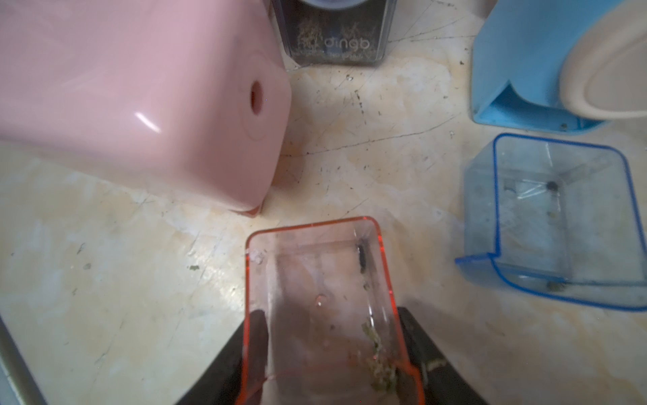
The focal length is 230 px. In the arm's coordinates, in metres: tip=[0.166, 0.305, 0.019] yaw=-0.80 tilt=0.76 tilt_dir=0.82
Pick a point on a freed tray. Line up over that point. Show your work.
Freed tray: at (315, 279)
Spot straight below the gripper: (327, 325)
Offset right in the picture ≈ -0.006 m
Offset up in the picture ≈ 0.018 m
Picture right, in the arm's axes = (cos(yaw), sin(yaw)) = (cos(-0.80), sin(-0.80)) = (0.697, -0.717)
Picture up, in the arm's axes = (-sin(yaw), cos(yaw)) = (0.717, 0.697)
Move = offset right × picture right + offset up × picture up = -0.006 × (0.697, -0.717) + 0.018 × (0.717, 0.697) = (0.009, 0.017) m
New position = tip + move = (0.166, 0.305) + (0.009, 0.017) = (0.175, 0.322) m
Distance to move = √(0.009² + 0.017²) = 0.019 m
Lined up before the move (within 0.02 m)? 0.019 < 0.02, so yes
